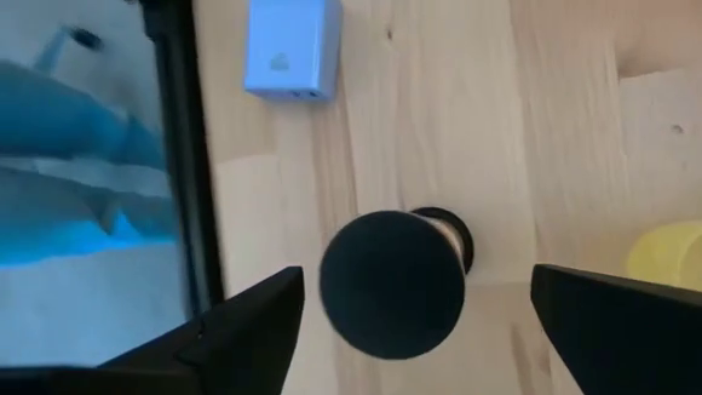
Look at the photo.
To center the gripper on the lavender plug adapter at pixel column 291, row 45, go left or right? left
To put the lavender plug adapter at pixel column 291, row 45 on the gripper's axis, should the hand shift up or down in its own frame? up
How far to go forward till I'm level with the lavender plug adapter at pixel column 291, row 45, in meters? 0.127
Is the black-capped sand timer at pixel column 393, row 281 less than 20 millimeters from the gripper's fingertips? Yep
